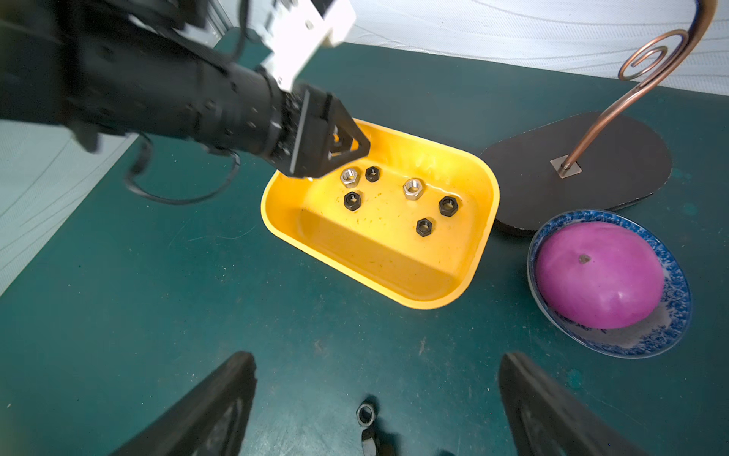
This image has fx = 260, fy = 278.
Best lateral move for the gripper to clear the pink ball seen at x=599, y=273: left.
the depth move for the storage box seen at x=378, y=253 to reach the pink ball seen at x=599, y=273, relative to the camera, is closer
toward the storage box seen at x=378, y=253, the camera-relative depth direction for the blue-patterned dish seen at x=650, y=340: farther
